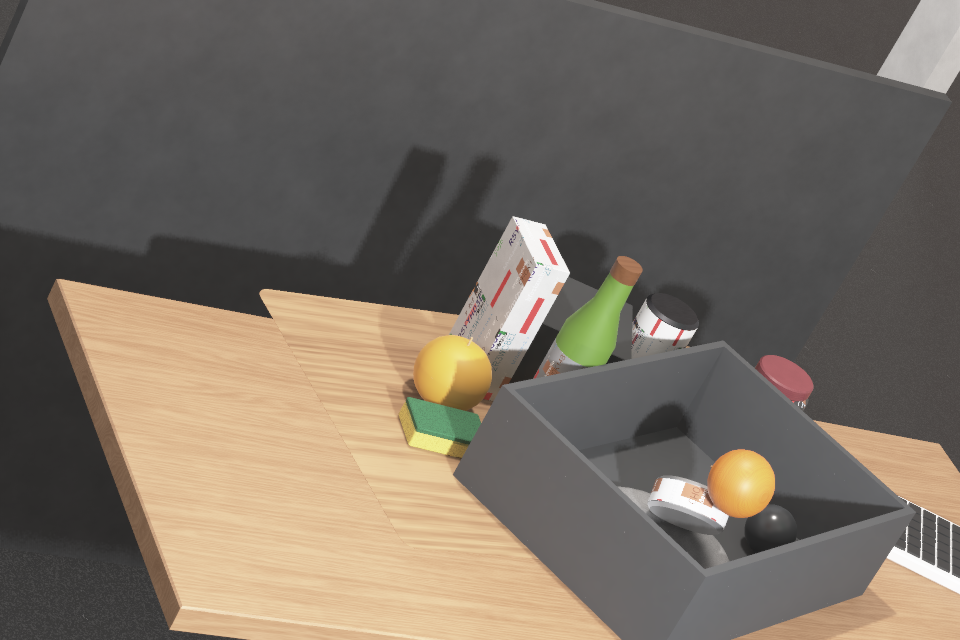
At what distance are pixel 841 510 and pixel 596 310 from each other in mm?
367

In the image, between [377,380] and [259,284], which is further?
[259,284]

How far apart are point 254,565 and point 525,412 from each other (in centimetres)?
36.7

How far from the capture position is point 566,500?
3016 millimetres

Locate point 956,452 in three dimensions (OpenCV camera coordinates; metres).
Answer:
(0.814, 0.226, 5.133)

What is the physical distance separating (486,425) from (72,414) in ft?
2.434

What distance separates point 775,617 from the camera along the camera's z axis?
3.134m

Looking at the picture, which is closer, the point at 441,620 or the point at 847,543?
the point at 441,620

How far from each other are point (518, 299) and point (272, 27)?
44.9cm

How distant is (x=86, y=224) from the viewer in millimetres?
3454

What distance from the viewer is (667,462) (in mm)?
3325

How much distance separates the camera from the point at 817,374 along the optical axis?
16.865ft

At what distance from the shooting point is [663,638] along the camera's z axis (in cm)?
295.9

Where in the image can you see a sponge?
(438,427)

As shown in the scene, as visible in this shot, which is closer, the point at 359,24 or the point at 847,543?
the point at 847,543

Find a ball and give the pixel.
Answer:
[770, 528]

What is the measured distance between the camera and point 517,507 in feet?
10.027

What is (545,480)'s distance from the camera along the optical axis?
3.030m

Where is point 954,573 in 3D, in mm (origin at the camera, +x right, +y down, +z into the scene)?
(534, 285, 3381)
